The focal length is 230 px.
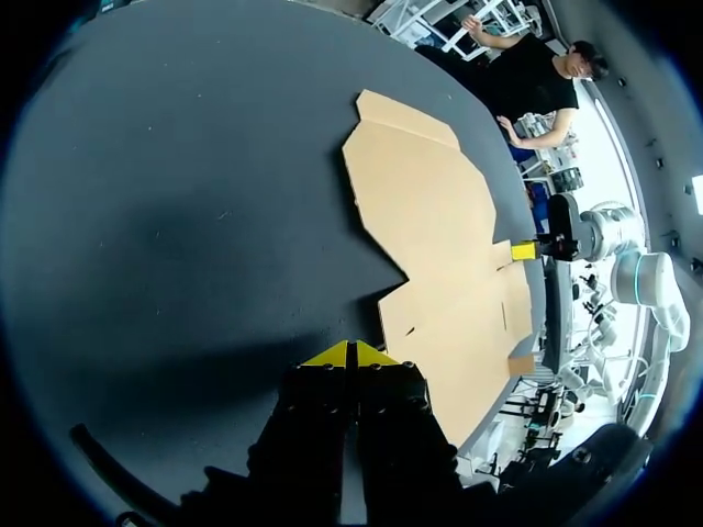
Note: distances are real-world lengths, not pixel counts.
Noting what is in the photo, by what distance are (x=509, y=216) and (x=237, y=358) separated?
460 mm

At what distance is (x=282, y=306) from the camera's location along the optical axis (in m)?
0.115

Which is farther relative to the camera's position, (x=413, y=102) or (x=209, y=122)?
(x=413, y=102)

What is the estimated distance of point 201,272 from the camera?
9.4 cm

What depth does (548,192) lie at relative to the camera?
2.833m

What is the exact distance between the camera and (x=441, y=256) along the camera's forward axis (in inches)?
7.80

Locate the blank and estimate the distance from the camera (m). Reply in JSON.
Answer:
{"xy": [439, 240], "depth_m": 0.201}

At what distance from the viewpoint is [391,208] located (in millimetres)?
171

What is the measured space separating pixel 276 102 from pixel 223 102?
0.127 ft

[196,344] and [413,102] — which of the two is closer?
[196,344]

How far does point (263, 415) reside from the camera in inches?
3.77

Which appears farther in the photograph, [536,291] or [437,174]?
[536,291]

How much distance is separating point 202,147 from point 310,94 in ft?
0.321

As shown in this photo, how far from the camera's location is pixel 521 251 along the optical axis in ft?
0.936

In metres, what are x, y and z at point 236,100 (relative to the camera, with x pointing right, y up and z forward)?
(-0.079, 0.106, 0.115)

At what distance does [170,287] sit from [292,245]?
0.070m

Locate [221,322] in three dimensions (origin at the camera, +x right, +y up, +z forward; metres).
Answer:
(-0.064, -0.031, 0.096)

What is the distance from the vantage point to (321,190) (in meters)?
0.141
